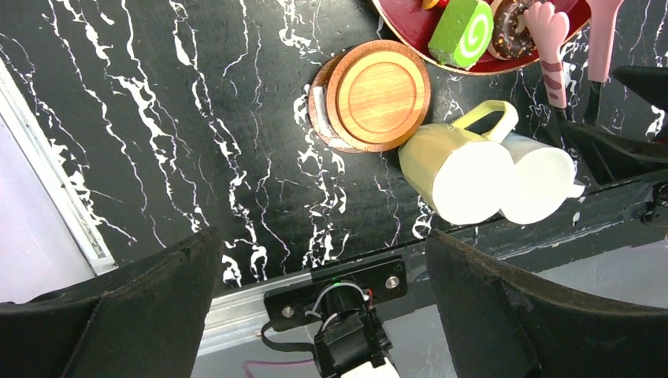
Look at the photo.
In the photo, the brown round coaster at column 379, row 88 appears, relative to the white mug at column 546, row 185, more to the left.
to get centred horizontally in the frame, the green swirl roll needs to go left.
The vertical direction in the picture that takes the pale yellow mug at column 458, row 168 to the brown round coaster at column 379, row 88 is up.
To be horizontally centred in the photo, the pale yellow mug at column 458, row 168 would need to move left.
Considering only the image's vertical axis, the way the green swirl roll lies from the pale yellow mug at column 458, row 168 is up.
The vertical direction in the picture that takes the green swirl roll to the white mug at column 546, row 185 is down.
